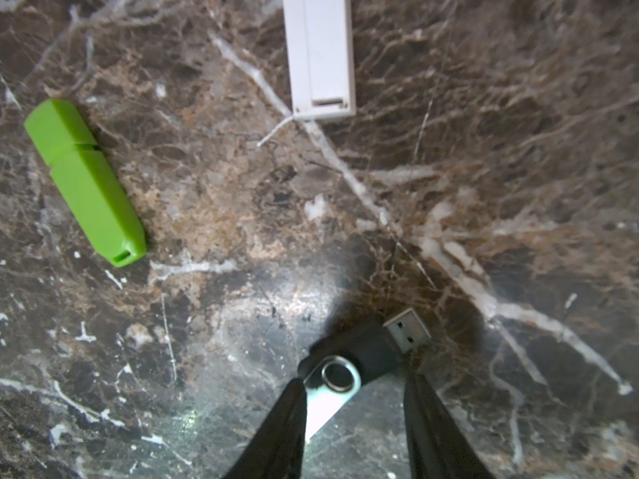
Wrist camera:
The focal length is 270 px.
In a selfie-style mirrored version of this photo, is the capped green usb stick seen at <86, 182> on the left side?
no
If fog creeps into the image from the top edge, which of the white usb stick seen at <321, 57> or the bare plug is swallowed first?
the white usb stick
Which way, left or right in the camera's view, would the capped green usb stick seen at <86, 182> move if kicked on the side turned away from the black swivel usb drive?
right
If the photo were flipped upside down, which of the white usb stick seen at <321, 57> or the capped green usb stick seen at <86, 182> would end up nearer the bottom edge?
the white usb stick
